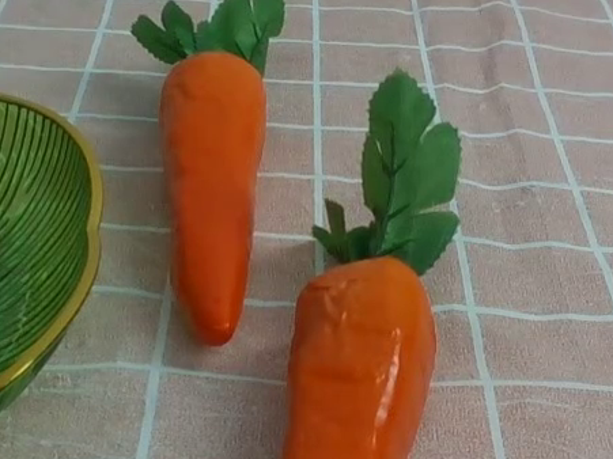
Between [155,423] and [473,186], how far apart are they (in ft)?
0.57

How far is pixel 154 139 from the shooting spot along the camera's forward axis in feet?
1.52

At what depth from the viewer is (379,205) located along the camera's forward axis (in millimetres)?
381

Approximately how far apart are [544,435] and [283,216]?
5.09 inches

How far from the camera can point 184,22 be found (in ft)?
1.54

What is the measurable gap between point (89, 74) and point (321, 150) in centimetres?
10.8

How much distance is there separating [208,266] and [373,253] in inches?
2.03

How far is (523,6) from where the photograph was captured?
1.954ft

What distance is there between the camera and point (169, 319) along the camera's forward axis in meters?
0.37

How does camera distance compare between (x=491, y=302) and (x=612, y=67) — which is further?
(x=612, y=67)

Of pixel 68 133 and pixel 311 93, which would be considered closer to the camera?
pixel 68 133

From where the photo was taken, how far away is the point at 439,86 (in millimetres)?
520

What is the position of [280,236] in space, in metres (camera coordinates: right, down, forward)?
(-0.009, 0.003, 0.415)

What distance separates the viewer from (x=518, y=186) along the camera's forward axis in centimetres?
45.3

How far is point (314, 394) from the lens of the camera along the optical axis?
1.000 ft

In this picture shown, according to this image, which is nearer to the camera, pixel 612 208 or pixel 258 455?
pixel 258 455

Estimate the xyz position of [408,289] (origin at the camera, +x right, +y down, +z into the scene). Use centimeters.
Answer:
(2.7, 1.6, 33.1)

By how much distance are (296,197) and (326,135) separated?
0.05 metres

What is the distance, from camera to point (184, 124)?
0.41m

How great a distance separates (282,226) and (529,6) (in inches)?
9.26

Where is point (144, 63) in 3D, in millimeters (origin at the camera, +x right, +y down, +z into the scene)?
(-68, -70, 517)
